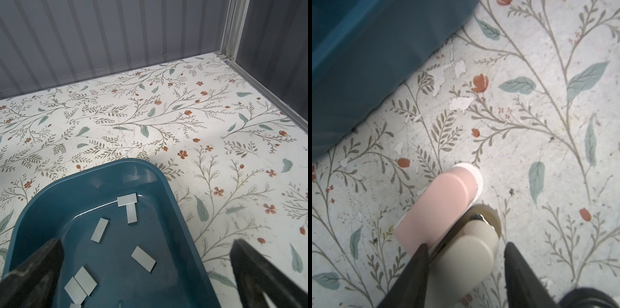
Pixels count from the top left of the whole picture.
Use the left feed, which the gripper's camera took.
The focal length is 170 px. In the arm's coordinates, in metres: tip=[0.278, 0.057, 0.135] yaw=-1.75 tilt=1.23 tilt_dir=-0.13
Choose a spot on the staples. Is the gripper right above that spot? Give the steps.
Staples: at (143, 258)
Where the gripper would land: (159, 285)
Gap right in the image ≈ -0.016 m
Gap up in the image ≈ 0.022 m
Image right, in the arm's axes = (cos(yaw), sin(yaw)) = (cos(-1.75), sin(-1.75)) = (-0.178, -0.984)
Image up, in the arm's axes = (-sin(yaw), cos(yaw)) = (0.984, -0.178)
Move = gap right * image right + gap up * image up = -0.016 * (-0.178, -0.984) + 0.022 * (0.984, -0.178) = (0.024, 0.012) m
New position = tip + move = (0.278, 0.057) + (0.024, 0.012) = (0.302, 0.069) m
Distance to move = sqrt(0.024^2 + 0.012^2) = 0.027 m
Lined up (within 0.02 m)? 0.027 >= 0.02, so no
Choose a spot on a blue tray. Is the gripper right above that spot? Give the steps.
Blue tray: at (107, 180)
Where the gripper would land: (159, 285)
Gap right in the image ≈ -0.057 m
Gap up in the image ≈ 0.098 m
Image right, in the arm's axes = (cos(yaw), sin(yaw)) = (cos(-1.75), sin(-1.75)) = (-0.178, -0.984)
Image up, in the arm's axes = (-sin(yaw), cos(yaw)) = (0.984, -0.178)
Move = gap right * image right + gap up * image up = -0.057 * (-0.178, -0.984) + 0.098 * (0.984, -0.178) = (0.107, 0.039) m
New position = tip + move = (0.278, 0.057) + (0.107, 0.039) = (0.385, 0.096) m
Distance to move = sqrt(0.107^2 + 0.039^2) = 0.114 m
Lined up (within 0.02 m)? 0.114 >= 0.02, so no
